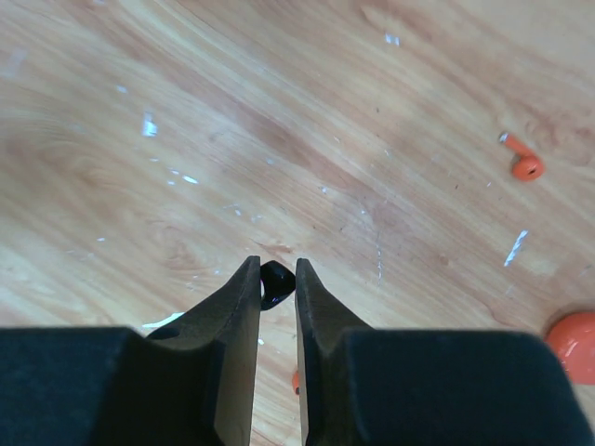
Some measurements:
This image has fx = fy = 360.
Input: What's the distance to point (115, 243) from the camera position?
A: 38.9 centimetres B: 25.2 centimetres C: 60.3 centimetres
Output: B
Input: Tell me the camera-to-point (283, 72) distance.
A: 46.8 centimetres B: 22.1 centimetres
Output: B
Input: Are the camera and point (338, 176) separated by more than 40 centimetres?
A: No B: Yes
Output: A
